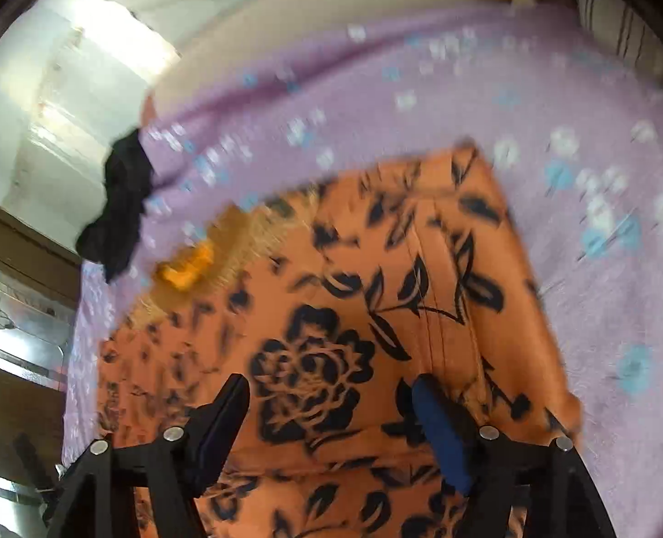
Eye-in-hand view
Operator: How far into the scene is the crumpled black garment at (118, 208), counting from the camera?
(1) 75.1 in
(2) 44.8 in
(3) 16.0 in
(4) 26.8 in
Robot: 3
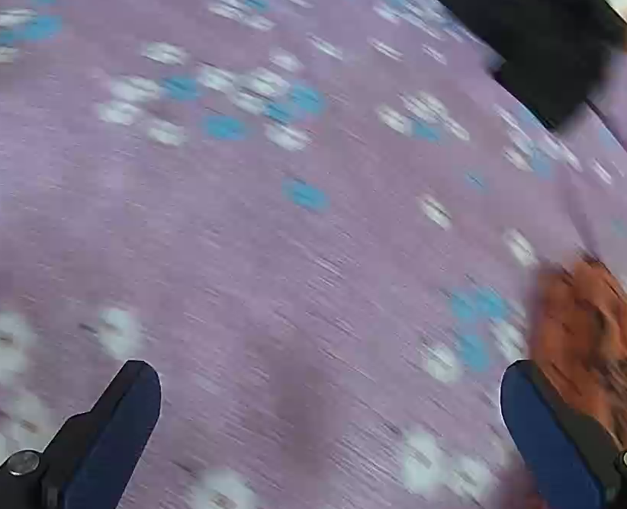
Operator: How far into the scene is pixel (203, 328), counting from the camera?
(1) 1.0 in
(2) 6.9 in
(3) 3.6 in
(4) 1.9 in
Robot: 2
